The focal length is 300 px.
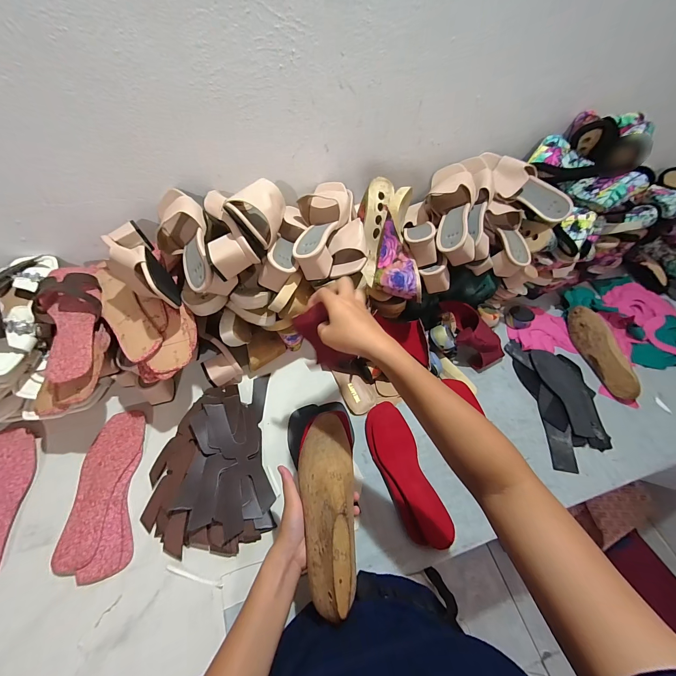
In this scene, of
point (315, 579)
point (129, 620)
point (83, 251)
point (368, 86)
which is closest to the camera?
point (315, 579)

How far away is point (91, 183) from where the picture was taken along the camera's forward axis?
0.53m

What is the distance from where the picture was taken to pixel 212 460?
0.51m

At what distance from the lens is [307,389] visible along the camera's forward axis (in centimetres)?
64.6

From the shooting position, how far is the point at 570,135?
0.70 metres

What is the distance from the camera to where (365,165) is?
25.15 inches

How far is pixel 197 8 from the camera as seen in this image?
40.1cm

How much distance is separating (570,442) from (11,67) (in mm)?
1099

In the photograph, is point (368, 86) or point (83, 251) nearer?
point (368, 86)

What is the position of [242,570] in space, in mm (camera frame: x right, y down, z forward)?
(-149, 364, 474)

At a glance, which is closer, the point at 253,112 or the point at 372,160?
the point at 253,112

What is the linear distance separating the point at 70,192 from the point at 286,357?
0.49 meters

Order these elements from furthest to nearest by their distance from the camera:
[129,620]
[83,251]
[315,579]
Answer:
[83,251] → [129,620] → [315,579]

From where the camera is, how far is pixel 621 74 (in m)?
0.64

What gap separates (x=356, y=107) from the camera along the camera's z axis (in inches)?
21.55

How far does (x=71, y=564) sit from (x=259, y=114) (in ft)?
2.51

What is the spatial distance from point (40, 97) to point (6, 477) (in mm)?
594

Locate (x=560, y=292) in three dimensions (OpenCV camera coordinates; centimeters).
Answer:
(63.7, -12.9, 87.0)

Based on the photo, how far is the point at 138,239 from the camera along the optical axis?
1.809ft

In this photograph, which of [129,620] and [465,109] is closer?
[129,620]

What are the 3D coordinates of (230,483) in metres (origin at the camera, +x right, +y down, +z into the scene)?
(-0.179, 0.242, 0.505)

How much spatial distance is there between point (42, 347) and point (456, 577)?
4.639 ft

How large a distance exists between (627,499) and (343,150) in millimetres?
1494
